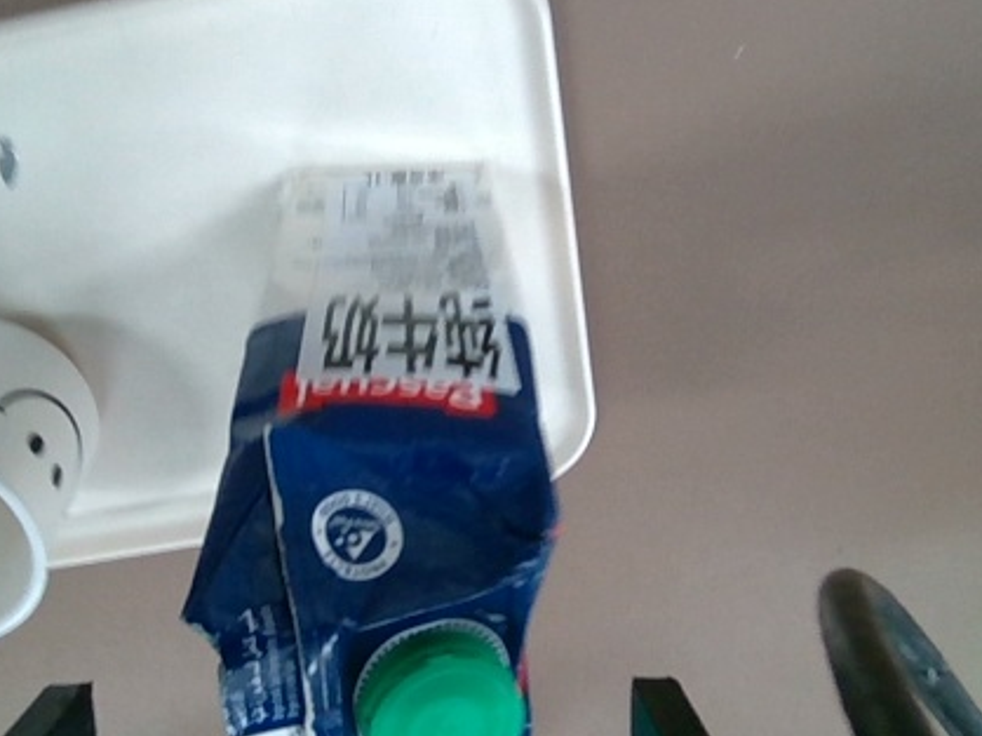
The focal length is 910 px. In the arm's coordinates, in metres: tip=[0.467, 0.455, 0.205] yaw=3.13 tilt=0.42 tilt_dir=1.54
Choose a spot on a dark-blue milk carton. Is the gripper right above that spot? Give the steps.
Dark-blue milk carton: at (384, 549)
Where the gripper would land: (363, 694)
Gap right in the image ≈ 0.004 m
Gap up in the image ≈ 0.019 m
Image right, in the arm's axes = (cos(yaw), sin(yaw)) = (cos(3.13), sin(3.13)) = (-1.000, 0.012)
Image up, in the arm's axes = (-sin(yaw), cos(yaw)) = (-0.012, -1.000)
Move = gap right · image right + gap up · image up = 0.004 · (-1.000, 0.012) + 0.019 · (-0.012, -1.000) = (-0.004, -0.019) m
New position = tip + move = (0.467, 0.455) + (-0.004, -0.019) = (0.463, 0.436) m
Distance to move = √((-0.004)² + (-0.019)²) = 0.019 m
Lined up (within 0.02 m)? 0.019 < 0.02, so yes
